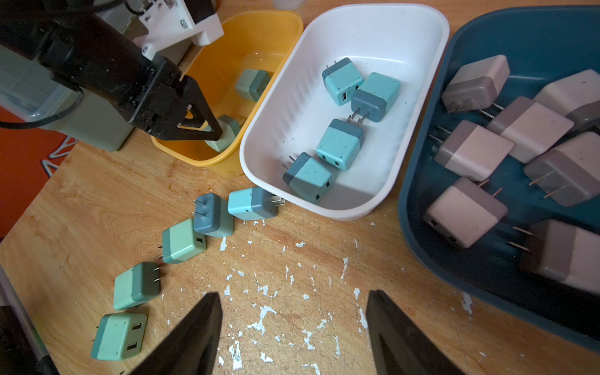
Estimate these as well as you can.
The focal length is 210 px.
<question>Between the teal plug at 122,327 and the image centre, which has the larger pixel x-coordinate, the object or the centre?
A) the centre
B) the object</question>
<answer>A</answer>
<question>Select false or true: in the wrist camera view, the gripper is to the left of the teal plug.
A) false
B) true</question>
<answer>A</answer>
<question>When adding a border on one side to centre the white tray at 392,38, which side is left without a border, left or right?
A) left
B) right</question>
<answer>A</answer>
